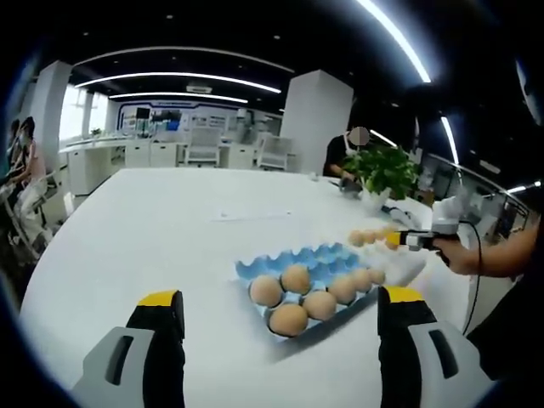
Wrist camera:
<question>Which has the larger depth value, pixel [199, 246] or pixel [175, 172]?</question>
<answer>pixel [175, 172]</answer>
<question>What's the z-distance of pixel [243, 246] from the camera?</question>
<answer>364 mm from the camera.</answer>
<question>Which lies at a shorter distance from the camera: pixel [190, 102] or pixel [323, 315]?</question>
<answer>Pixel [323, 315] is nearer.</answer>
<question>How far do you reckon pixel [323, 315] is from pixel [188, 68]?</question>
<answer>Roughly 5218 mm in a straight line.</answer>
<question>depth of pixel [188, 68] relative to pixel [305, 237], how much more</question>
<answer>2680 mm, approximately.</answer>
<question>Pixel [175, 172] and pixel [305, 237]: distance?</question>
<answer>They're about 686 mm apart.</answer>
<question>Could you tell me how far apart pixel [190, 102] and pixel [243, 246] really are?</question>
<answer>7291 mm</answer>
